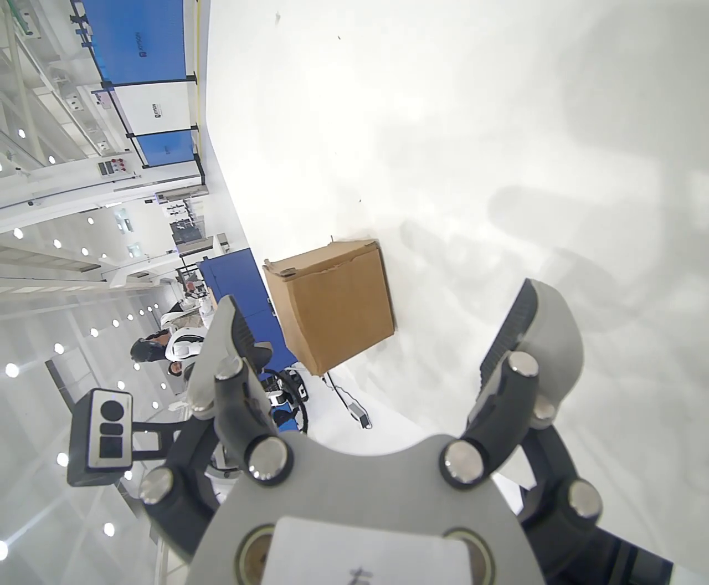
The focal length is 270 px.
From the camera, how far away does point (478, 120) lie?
123 millimetres

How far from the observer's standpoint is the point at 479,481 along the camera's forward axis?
5.2cm

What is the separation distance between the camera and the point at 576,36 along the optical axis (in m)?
0.09

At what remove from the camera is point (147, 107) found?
3538 mm

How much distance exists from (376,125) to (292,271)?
113 millimetres

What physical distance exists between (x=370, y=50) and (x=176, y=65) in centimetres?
482.1

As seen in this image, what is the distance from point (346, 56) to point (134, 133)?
17.913ft

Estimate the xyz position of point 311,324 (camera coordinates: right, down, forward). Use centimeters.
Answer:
(-3.8, 3.1, 19.4)

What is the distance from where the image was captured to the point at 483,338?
0.16m

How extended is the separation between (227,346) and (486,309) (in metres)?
0.14

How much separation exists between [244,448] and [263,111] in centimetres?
37.6

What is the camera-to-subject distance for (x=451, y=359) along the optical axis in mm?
194

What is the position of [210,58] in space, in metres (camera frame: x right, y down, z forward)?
(-0.264, -0.383, 0.422)

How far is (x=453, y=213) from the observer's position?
0.495 feet

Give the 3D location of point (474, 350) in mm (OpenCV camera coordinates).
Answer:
(72, 44, 173)

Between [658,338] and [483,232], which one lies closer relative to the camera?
[658,338]

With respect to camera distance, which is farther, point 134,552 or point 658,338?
point 134,552

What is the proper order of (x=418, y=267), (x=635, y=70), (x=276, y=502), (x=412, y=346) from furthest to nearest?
(x=412, y=346)
(x=418, y=267)
(x=635, y=70)
(x=276, y=502)

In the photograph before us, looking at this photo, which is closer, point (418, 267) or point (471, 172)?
point (471, 172)

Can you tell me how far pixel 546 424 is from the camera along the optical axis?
72 millimetres

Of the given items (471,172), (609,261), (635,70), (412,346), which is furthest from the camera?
(412,346)

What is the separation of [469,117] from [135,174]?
5957 millimetres

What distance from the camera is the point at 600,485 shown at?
13.3 cm
